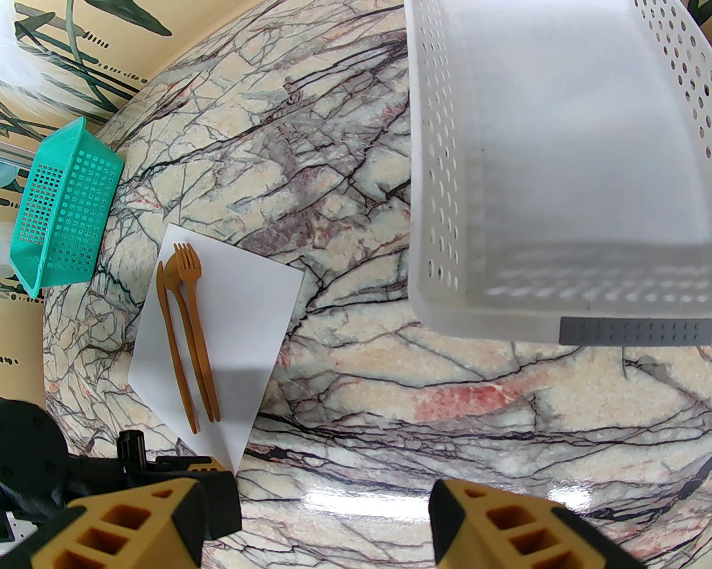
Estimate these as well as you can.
Is the paper napkin at <239, 310> supposed to come closer to the camera or go farther from the camera to get to the white basket at <439, 166>?
closer
Where is the white basket at <439, 166> vertically in the frame compared to the paper napkin at <239, 310>, up or down?
up
Is the paper napkin at <239, 310> found to the left or right of the white basket at <439, 166> in this wrist-cam image?
left
